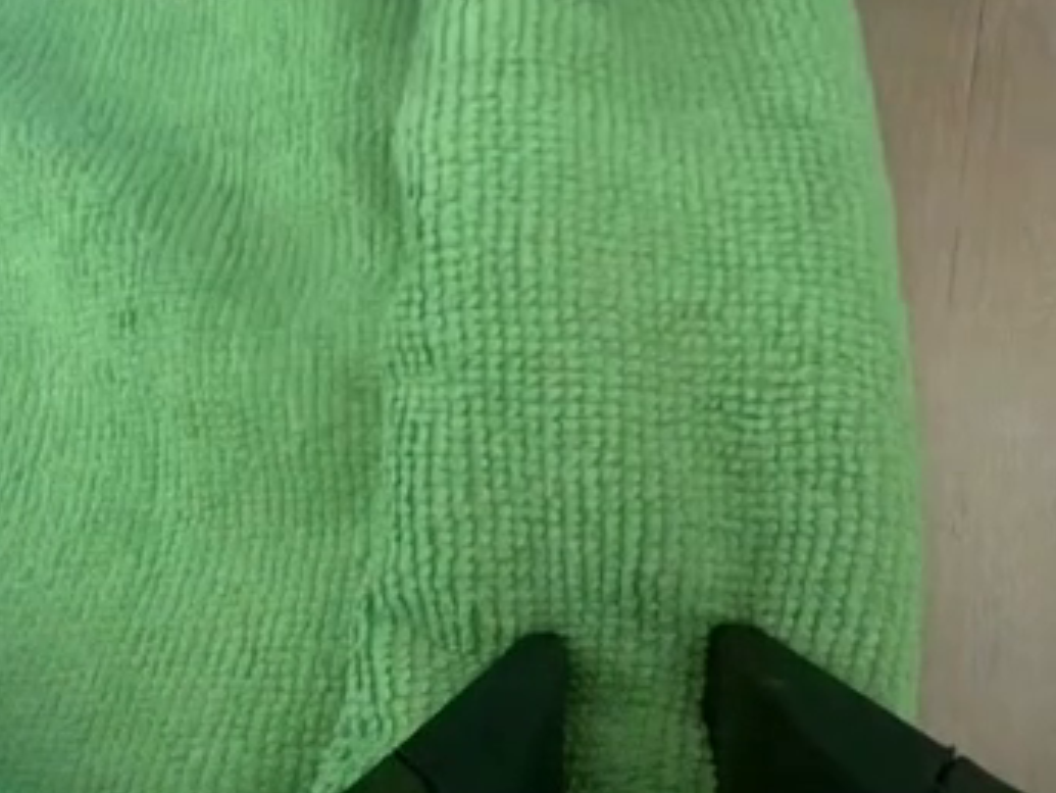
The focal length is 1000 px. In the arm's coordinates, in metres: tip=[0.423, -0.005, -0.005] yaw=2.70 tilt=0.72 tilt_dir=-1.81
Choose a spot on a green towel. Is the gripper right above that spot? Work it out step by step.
Green towel: at (390, 372)
Where the gripper would land: (630, 690)
Gap right in the picture ~ -0.025 m
Gap up in the picture ~ 0.037 m
Picture right, in the arm's axes = (cos(yaw), sin(yaw)) = (cos(2.70), sin(2.70)) = (-0.904, 0.427)
Picture up, in the arm's axes = (-sin(yaw), cos(yaw)) = (-0.427, -0.904)
Move = gap right * picture right + gap up * picture up = -0.025 * (-0.904, 0.427) + 0.037 * (-0.427, -0.904) = (0.007, -0.044) m
Goal = tip + move = (0.423, -0.005) + (0.007, -0.044) = (0.430, -0.049) m
Distance to move = sqrt(0.007**2 + (-0.044)**2) = 0.045 m
Lined up (within 0.02 m)? 0.045 >= 0.02, so no
